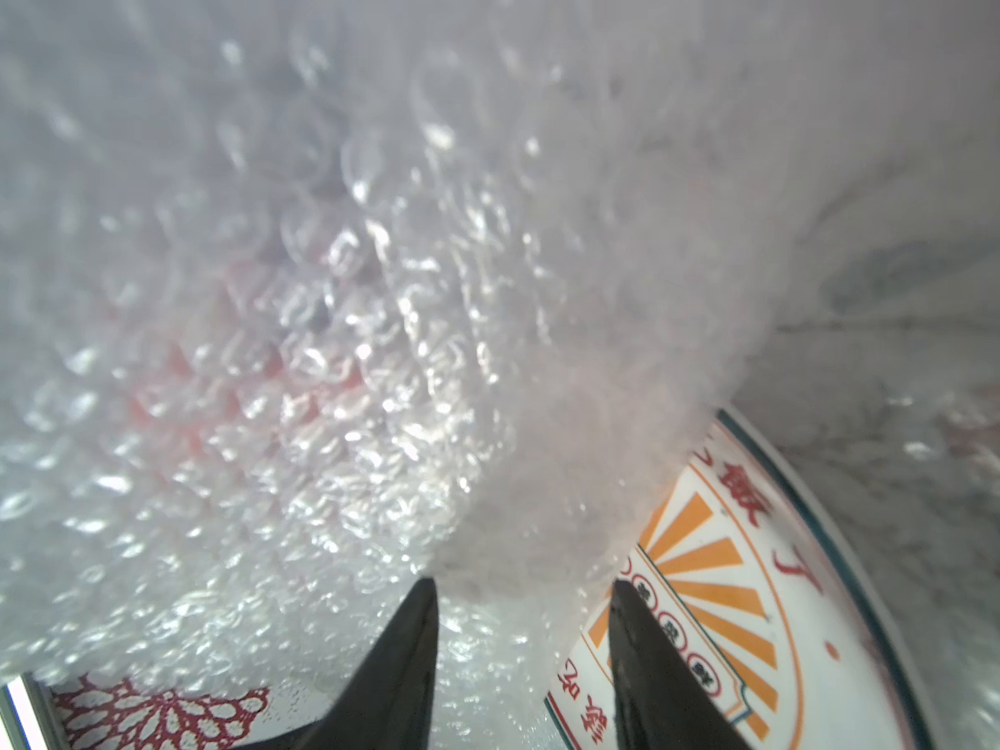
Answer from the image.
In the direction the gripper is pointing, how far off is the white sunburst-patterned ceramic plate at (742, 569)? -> 1.4 centimetres.
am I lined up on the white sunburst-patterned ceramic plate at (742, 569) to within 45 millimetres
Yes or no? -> No.
